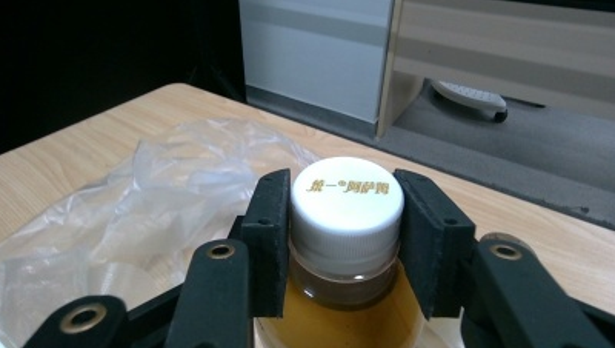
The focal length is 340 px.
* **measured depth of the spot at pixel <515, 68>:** 1.12 meters
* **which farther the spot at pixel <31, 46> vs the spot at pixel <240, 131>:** The spot at pixel <31, 46>
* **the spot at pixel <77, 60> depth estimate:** 1.17 meters
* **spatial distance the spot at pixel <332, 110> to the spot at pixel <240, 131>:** 1.31 meters
